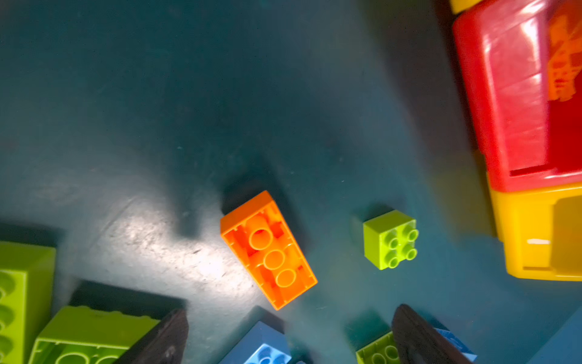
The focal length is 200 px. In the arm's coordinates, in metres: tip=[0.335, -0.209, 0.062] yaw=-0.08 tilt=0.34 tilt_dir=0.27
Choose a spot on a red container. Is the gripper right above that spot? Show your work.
Red container: pixel (528, 129)
Going straight down, the gripper lands at: (270, 271)
Offset right in the image: about 0.156 m
Offset up in the image: about 0.074 m
Image right, in the arm's axes = (cos(yaw), sin(yaw)) = (cos(-0.08), sin(-0.08)) = (0.997, -0.080)
Image up, in the arm's axes = (-sin(yaw), cos(yaw)) = (0.080, 0.997)
Move = offset right * image right + offset up * image up = 0.156 * (0.997, -0.080) + 0.074 * (0.080, 0.997) = (0.161, 0.061) m
Goal = tip + move = (0.335, -0.209) + (0.161, 0.061) = (0.496, -0.148) m
Length of the move = sqrt(0.161^2 + 0.061^2) = 0.172 m
Lined up (within 0.02 m)? 0.172 >= 0.02, so no
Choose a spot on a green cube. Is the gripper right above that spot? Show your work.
Green cube: pixel (85, 335)
Going straight down, the gripper lands at: (270, 271)
Offset right in the image: about -0.094 m
Offset up in the image: about -0.016 m
Image right, in the arm's axes = (cos(yaw), sin(yaw)) = (cos(-0.08), sin(-0.08)) = (0.997, -0.080)
Image up, in the arm's axes = (-sin(yaw), cos(yaw)) = (0.080, 0.997)
Move = offset right * image right + offset up * image up = -0.094 * (0.997, -0.080) + (-0.016) * (0.080, 0.997) = (-0.095, -0.008) m
Goal = tip + move = (0.335, -0.209) + (-0.095, -0.008) = (0.240, -0.217) m
Length of the move = sqrt((-0.095)^2 + (-0.008)^2) = 0.095 m
Lined up (within 0.02 m)? 0.095 >= 0.02, so no
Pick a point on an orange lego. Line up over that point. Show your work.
Orange lego: pixel (255, 231)
Going straight down, the gripper lands at: (270, 271)
Offset right in the image: about -0.007 m
Offset up in the image: about 0.024 m
Image right, in the arm's axes = (cos(yaw), sin(yaw)) = (cos(-0.08), sin(-0.08)) = (0.997, -0.080)
Image up, in the arm's axes = (-sin(yaw), cos(yaw)) = (0.080, 0.997)
Move = offset right * image right + offset up * image up = -0.007 * (0.997, -0.080) + 0.024 * (0.080, 0.997) = (-0.005, 0.024) m
Goal = tip + move = (0.335, -0.209) + (-0.005, 0.024) = (0.330, -0.185) m
Length of the move = sqrt((-0.005)^2 + 0.024^2) = 0.025 m
Lined up already (within 0.02 m)? 0.025 >= 0.02, so no
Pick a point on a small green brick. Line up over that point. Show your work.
Small green brick: pixel (391, 233)
Going straight down, the gripper lands at: (270, 271)
Offset right in the image: about 0.089 m
Offset up in the image: about 0.007 m
Image right, in the arm's axes = (cos(yaw), sin(yaw)) = (cos(-0.08), sin(-0.08)) = (0.997, -0.080)
Image up, in the arm's axes = (-sin(yaw), cos(yaw)) = (0.080, 0.997)
Move = offset right * image right + offset up * image up = 0.089 * (0.997, -0.080) + 0.007 * (0.080, 0.997) = (0.089, 0.000) m
Goal = tip + move = (0.335, -0.209) + (0.089, 0.000) = (0.424, -0.209) m
Length of the move = sqrt(0.089^2 + 0.000^2) = 0.089 m
Lined up already (within 0.02 m)? 0.089 >= 0.02, so no
